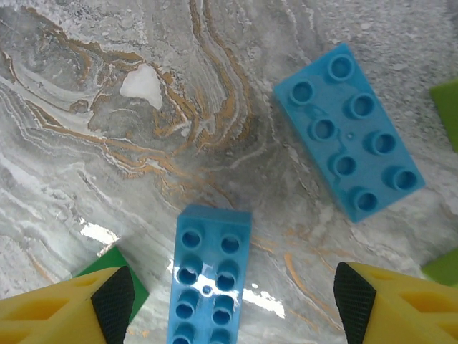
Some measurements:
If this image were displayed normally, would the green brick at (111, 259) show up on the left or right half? left
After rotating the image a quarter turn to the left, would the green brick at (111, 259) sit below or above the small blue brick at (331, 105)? below
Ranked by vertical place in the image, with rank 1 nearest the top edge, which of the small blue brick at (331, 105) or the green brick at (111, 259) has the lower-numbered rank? the small blue brick
